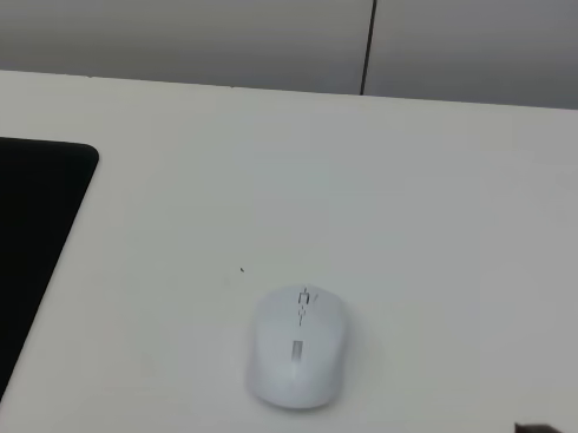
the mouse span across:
5.4cm
